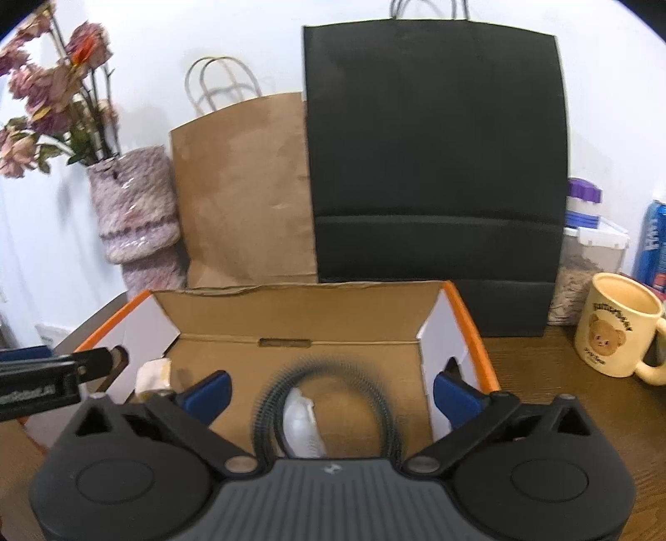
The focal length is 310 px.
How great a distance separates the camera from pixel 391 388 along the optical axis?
257 millimetres

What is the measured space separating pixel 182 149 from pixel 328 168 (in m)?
0.23

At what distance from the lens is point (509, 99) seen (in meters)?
0.20

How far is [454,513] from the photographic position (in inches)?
1.60

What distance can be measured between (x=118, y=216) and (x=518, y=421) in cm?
44.1

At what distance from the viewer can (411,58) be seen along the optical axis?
205 mm

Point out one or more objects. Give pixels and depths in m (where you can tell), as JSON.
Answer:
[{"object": "clear container", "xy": [590, 271]}, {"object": "box", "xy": [465, 328], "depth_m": 0.206}, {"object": "cream bear mug", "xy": [615, 328]}, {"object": "braided cable", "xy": [271, 399]}]

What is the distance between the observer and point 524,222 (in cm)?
24.8

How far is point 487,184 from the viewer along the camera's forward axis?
0.795ft

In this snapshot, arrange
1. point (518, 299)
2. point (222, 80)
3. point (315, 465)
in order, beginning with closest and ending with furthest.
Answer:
point (315, 465) < point (518, 299) < point (222, 80)

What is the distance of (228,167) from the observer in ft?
1.09

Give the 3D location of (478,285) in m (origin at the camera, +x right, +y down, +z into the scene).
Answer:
(0.145, -0.016, 0.288)

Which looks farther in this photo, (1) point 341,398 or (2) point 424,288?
(2) point 424,288

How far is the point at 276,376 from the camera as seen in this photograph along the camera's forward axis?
0.925ft

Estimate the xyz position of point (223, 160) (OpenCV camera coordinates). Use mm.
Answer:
(-134, -169, 331)

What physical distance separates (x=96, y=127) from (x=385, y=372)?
0.49 metres

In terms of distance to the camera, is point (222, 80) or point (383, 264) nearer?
point (383, 264)

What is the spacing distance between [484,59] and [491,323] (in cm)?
26.7
